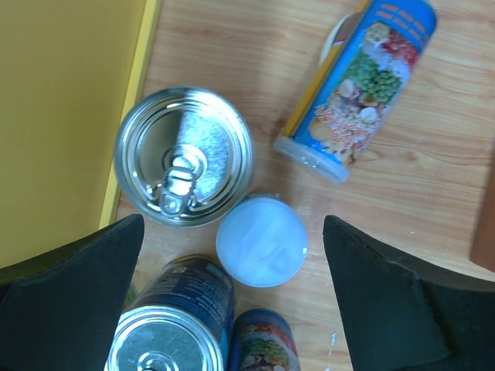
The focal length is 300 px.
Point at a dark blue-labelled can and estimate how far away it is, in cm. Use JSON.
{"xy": [261, 345], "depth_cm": 23.4}
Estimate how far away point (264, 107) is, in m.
0.287
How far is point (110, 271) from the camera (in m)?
0.117
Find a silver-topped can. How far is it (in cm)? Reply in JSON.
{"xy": [184, 152], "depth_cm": 18.3}
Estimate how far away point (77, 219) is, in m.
0.233
